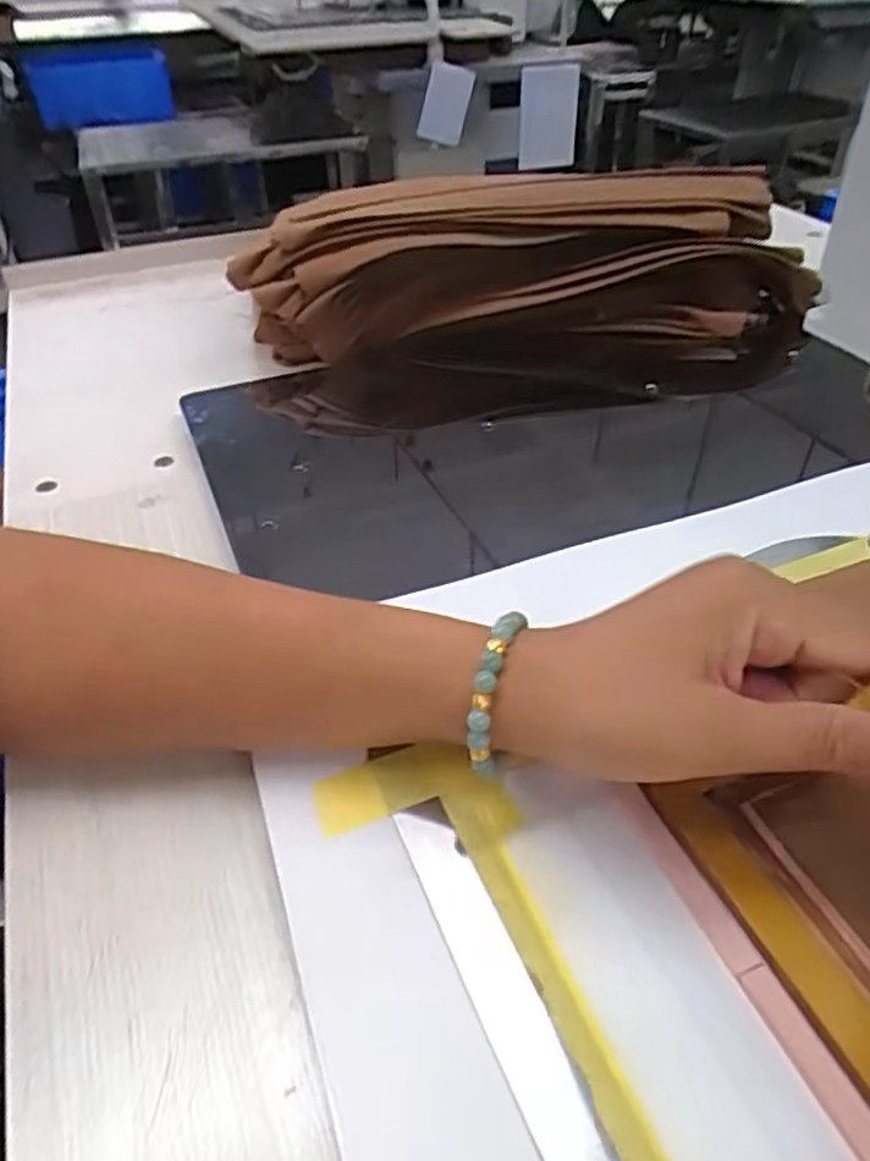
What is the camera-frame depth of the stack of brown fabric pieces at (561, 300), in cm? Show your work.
Opposite edges: (254, 338), (816, 274)
True size across the view ≈ 42.4 cm
Apparent size = √((816 − 254)² + (338 − 274)²) = 566 px
Focal length ≈ 790 px
Distance = focal length × true size / apparent size = 790 × 42.4 / 566 = 59.2 cm
